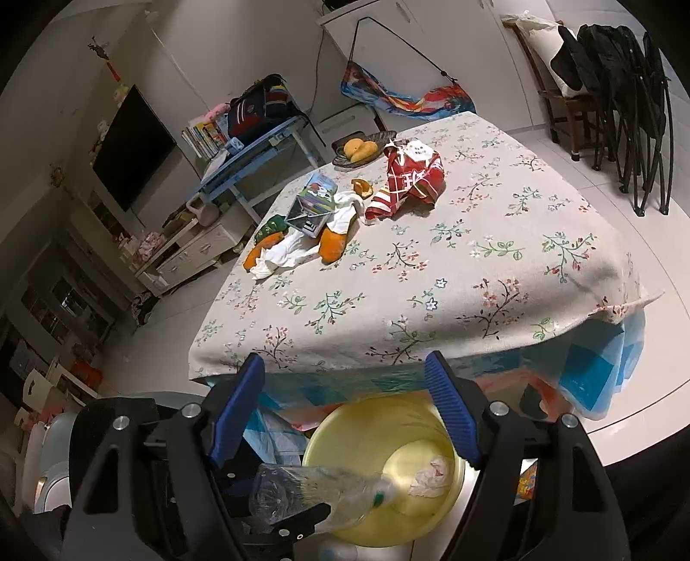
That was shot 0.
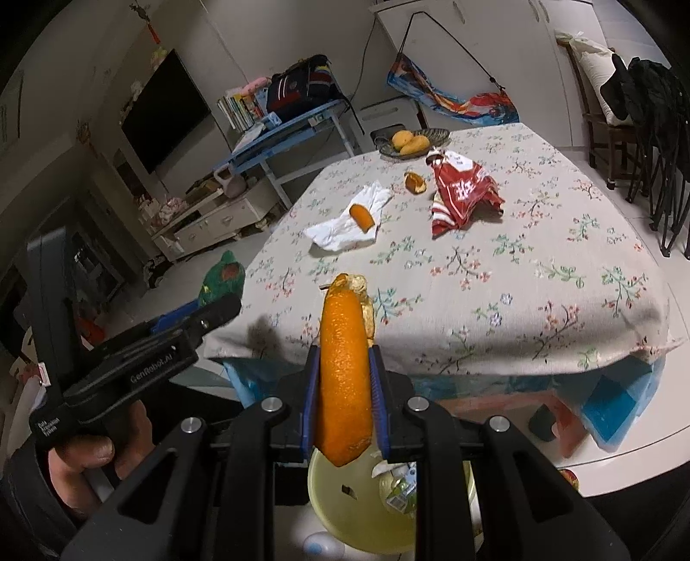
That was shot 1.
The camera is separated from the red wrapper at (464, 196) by 26.7 centimeters.
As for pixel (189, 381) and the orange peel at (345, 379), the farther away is pixel (189, 381).
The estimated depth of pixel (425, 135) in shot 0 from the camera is 44.6 centimeters.
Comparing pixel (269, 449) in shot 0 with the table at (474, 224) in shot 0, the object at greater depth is pixel (269, 449) in shot 0.
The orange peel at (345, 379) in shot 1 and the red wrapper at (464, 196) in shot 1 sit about 25.8 centimeters from each other.
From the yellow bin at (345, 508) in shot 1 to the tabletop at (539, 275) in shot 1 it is 38.7 centimeters.
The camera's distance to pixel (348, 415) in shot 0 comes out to 36.0 centimeters.
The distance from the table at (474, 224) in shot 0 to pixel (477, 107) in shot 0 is 125.8 centimeters.
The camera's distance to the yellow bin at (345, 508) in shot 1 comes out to 29.2 centimeters.
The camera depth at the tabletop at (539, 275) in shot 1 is 16.3 centimeters.
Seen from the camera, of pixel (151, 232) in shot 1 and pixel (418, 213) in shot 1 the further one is pixel (151, 232) in shot 1.
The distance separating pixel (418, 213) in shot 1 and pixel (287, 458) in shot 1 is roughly 29.7 centimeters.
